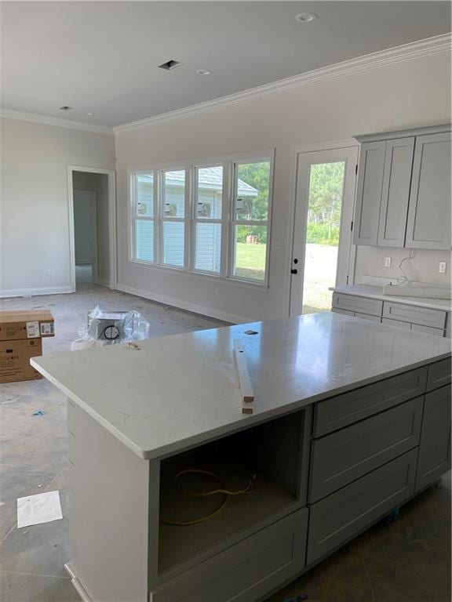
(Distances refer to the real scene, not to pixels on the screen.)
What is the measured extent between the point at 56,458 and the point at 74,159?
677 cm

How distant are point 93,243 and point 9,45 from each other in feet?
18.6

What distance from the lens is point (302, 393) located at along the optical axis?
154 cm

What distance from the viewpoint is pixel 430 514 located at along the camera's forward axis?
7.45ft

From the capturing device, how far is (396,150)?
386 centimetres

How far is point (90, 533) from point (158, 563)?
43 cm

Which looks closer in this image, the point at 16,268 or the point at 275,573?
the point at 275,573

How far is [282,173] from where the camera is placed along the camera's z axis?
5395 mm

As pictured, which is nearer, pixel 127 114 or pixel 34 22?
pixel 34 22

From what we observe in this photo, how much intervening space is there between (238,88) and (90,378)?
16.4 feet

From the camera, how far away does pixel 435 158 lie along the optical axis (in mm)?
3625

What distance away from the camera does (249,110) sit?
5.73 m

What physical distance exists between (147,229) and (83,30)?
441 cm

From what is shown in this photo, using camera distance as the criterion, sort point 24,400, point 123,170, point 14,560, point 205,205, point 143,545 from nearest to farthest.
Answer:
point 143,545, point 14,560, point 24,400, point 205,205, point 123,170

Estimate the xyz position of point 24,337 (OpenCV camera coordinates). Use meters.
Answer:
(-1.87, 0.34, 3.95)

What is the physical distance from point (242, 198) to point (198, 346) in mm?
4359

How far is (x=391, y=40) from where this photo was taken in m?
3.86

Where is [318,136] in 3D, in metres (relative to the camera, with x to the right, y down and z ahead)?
(1.07, -1.89, 4.90)

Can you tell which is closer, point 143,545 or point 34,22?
point 143,545

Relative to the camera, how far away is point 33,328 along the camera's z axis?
13.0 ft

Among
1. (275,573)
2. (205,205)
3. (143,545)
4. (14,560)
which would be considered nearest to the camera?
(143,545)

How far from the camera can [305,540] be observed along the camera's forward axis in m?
1.67

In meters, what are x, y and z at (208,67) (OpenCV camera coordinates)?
(-0.20, -2.59, 4.71)
